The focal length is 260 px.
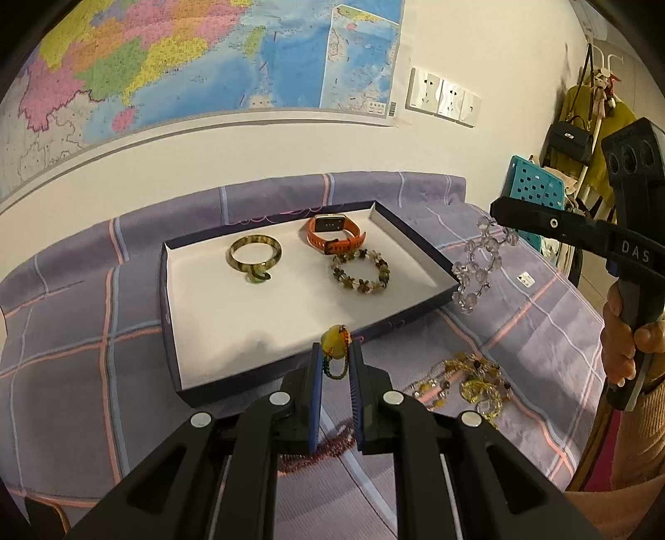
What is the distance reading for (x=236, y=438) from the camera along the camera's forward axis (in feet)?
0.21

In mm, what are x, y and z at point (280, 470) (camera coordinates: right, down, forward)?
(-35, 123, 136)

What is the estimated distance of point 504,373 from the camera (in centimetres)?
20.9

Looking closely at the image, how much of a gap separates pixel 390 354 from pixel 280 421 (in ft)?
0.53

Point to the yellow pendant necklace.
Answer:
[334,347]

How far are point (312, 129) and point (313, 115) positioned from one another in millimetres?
23

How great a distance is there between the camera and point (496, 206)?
12.8cm

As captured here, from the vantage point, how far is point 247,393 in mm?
175

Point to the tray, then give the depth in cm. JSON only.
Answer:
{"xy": [420, 245], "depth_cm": 31.5}

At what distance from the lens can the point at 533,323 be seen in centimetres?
26.3

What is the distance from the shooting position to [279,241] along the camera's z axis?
31.0cm

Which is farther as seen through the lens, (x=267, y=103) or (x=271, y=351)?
(x=267, y=103)

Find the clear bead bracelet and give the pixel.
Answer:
(477, 266)

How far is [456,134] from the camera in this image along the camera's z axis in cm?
48.0

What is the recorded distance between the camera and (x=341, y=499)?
0.415 ft

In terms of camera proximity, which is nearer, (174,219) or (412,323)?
(412,323)

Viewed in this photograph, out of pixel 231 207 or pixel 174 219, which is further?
pixel 231 207

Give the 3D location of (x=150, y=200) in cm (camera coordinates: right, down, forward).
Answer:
(-25.9, -12.4, 27.8)

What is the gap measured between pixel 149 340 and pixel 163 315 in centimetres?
3.8

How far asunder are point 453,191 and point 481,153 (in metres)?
0.18
